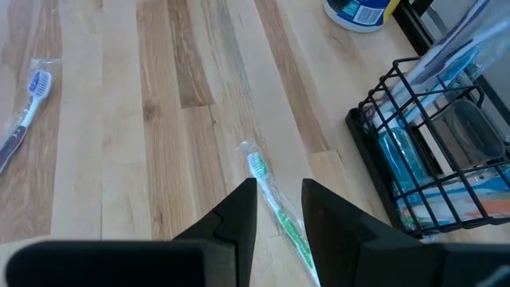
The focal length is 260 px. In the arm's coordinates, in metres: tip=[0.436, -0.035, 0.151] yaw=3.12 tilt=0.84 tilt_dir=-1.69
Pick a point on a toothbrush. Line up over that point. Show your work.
Toothbrush: at (40, 86)
Where the gripper would land: (248, 239)
Offset right in the image ≈ -0.231 m
Offset up in the image ≈ 0.148 m
Image right, in the arm's axes = (cos(yaw), sin(yaw)) = (cos(3.12), sin(3.12)) = (-1.000, 0.022)
Image up, in the arm's axes = (-sin(yaw), cos(yaw)) = (-0.022, -1.000)
Move = offset right × image right + offset up × image up = -0.231 × (-1.000, 0.022) + 0.148 × (-0.022, -1.000) = (0.228, -0.153) m
Goal = tip + move = (0.436, -0.035) + (0.228, -0.153) = (0.664, -0.188) m
Length of the move = √(0.228² + (-0.153)²) = 0.275 m
Lined up to begin with (within 0.02 m)? 0.275 ≥ 0.02, so no
